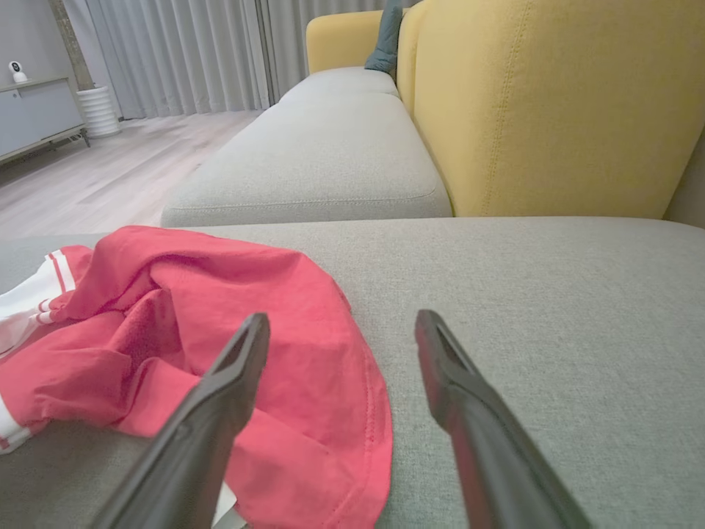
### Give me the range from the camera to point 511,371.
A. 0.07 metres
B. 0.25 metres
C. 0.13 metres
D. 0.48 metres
B.

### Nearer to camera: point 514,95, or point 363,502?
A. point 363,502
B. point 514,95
A.

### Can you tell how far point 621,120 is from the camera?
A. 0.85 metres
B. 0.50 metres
B.

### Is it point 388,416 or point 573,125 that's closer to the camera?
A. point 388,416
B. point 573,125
A.

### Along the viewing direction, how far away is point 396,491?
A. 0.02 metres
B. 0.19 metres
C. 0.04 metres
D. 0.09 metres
B.

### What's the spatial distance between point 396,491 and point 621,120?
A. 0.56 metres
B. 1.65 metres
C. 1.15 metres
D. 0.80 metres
A.

